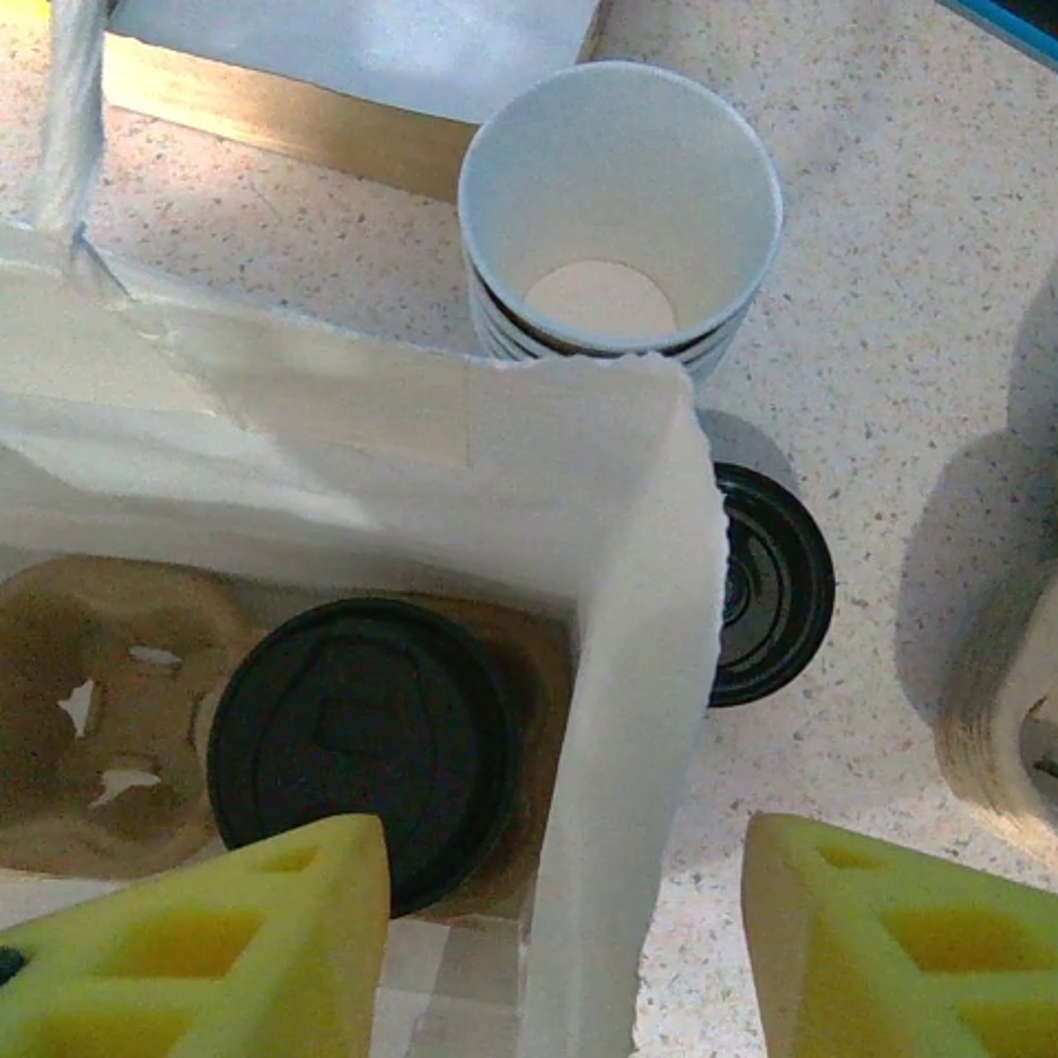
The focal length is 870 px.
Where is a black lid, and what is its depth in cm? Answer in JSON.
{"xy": [364, 706], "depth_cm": 23.1}
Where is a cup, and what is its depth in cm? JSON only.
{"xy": [620, 197], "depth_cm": 28.5}
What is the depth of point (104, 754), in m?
0.319
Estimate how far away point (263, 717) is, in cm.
23.3
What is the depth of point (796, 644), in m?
0.307
